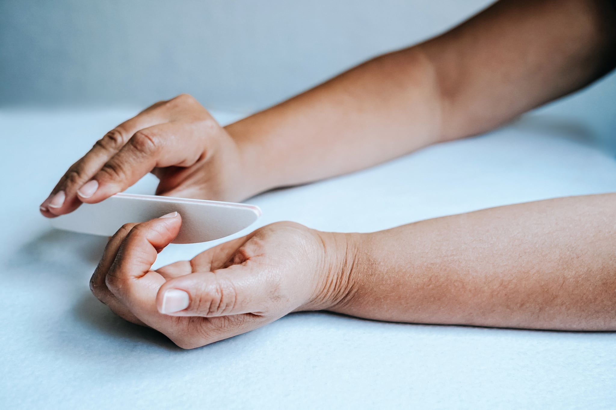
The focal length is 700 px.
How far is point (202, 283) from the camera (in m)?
0.427
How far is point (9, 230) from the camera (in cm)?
62.1
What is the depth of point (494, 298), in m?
0.499
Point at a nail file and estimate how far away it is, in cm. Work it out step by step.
Location: (156, 207)
Opposite edges: (53, 218), (258, 216)
Size in the image = √((258 − 53)² + (218 − 216)²) = 205 px
Physical size ≈ 15.0 cm
Depth = focal length × physical size / size in the image = 700 × 15.0 / 205 = 51.2 cm
